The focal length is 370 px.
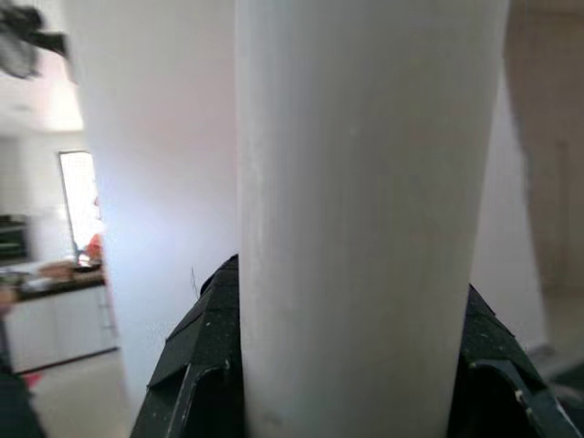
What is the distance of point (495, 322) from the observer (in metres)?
0.07

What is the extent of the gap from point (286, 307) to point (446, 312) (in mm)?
24

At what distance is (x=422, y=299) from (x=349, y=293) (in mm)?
11

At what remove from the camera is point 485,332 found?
6.5cm

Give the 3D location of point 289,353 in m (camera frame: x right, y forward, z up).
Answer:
(-0.001, 0.054, -0.020)

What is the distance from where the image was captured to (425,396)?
56 mm

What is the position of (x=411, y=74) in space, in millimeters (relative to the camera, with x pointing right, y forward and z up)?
(16, 51, 20)

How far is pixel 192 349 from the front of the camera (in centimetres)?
6.0

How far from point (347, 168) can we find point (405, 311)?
0.02 metres

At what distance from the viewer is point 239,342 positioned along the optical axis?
0.204 feet

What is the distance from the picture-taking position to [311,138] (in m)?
0.05

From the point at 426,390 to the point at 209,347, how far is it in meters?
0.04

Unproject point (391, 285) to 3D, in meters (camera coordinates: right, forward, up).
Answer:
(0.013, 0.052, -0.009)

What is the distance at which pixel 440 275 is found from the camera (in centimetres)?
5.4

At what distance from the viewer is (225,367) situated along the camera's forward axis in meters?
0.06

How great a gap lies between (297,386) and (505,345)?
0.04m

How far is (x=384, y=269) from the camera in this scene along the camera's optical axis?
2.05 inches
